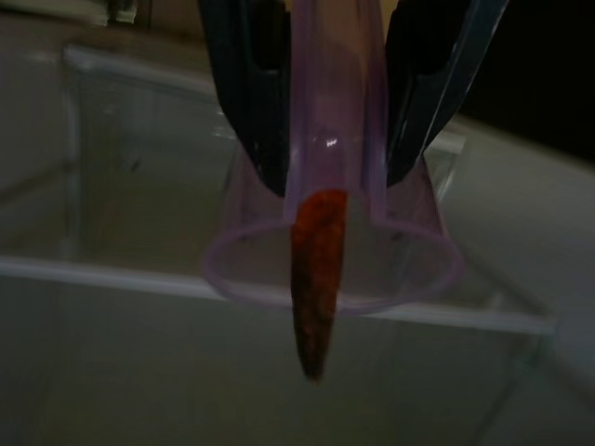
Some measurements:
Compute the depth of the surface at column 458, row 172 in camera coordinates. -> 45.8 cm
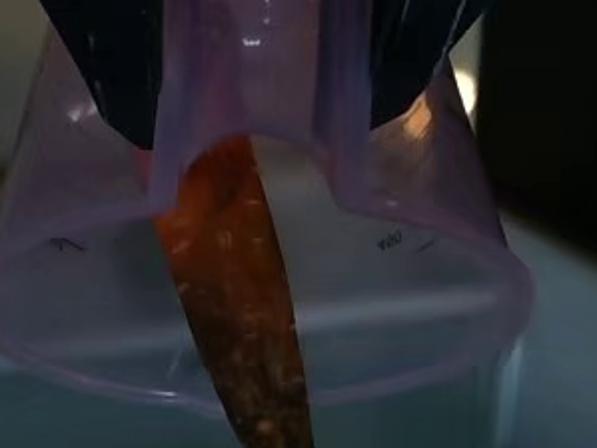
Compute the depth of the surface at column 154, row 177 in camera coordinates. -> 9.4 cm
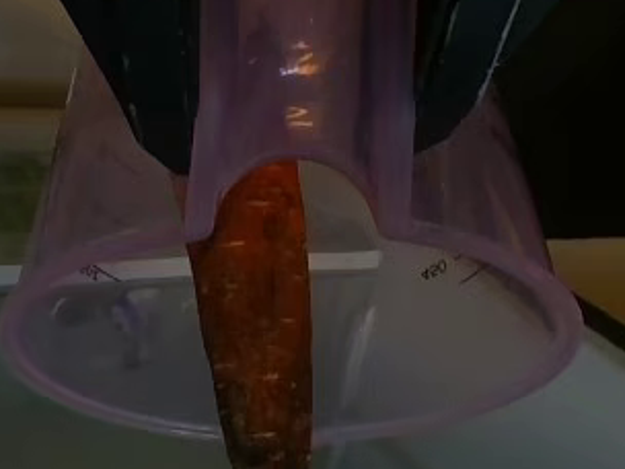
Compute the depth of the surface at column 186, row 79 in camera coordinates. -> 8.1 cm
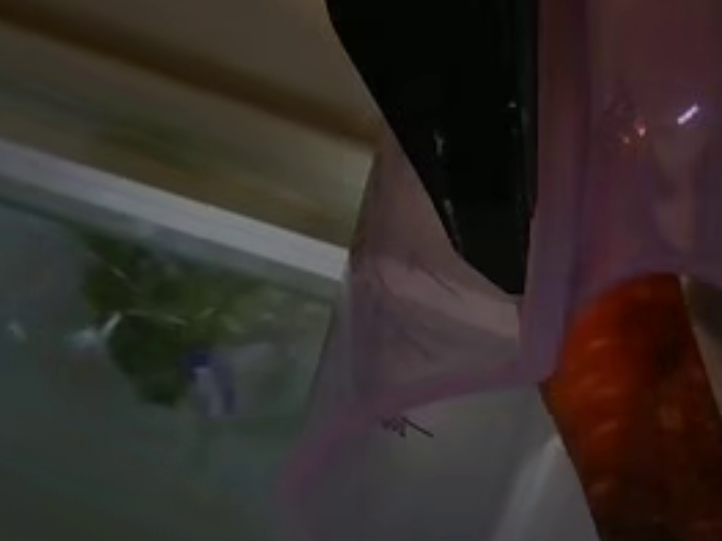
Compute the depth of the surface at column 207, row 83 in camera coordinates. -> 66.1 cm
